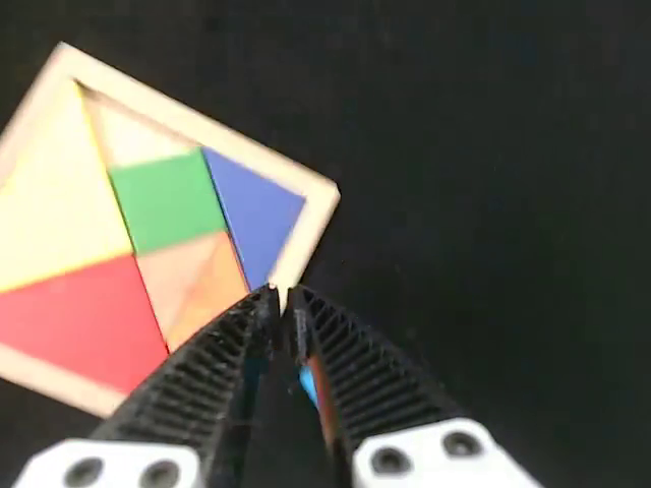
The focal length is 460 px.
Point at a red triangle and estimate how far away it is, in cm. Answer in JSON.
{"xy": [82, 325], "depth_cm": 17.5}
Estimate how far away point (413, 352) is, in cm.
20.8
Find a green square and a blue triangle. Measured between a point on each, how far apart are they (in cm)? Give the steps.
Green square: pixel (168, 198), depth ~ 18.7 cm
Blue triangle: pixel (259, 214), depth ~ 19.2 cm
Gap in the image plane ~ 3.7 cm
Depth gap = 19.2 - 18.7 = 0.5 cm
Straight-line distance = sqrt(gap in the image plane**2 + depth gap**2) = sqrt(3.7**2 + 0.5**2) = 3.7 cm
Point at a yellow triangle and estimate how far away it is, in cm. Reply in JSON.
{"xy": [46, 214], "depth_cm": 17.3}
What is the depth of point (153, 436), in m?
0.081
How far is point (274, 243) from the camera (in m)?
0.193
